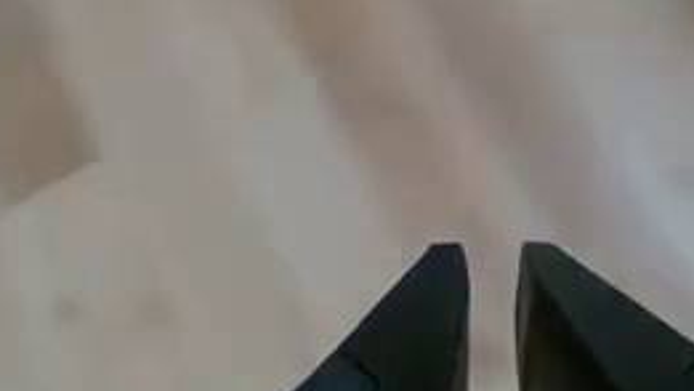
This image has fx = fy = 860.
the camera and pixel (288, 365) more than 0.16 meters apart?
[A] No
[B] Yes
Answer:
B
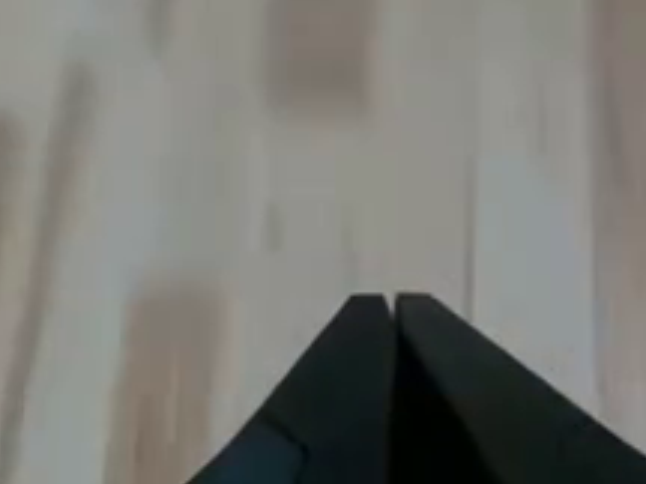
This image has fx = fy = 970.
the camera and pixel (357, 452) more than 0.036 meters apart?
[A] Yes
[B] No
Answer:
A
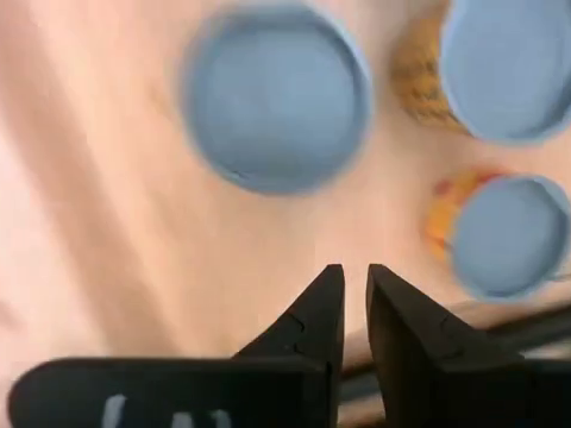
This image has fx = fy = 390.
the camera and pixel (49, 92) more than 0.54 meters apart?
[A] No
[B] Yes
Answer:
A
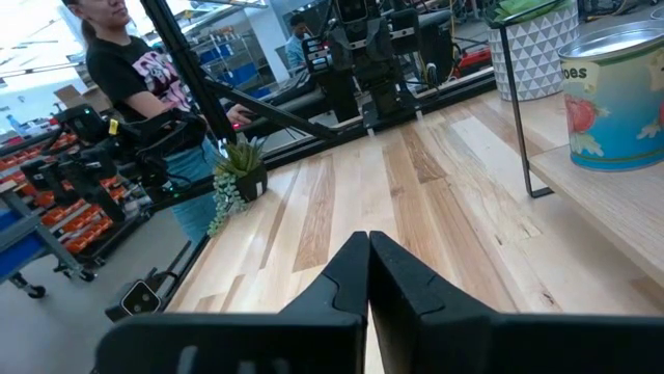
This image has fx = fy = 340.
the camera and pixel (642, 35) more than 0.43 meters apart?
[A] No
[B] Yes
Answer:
A
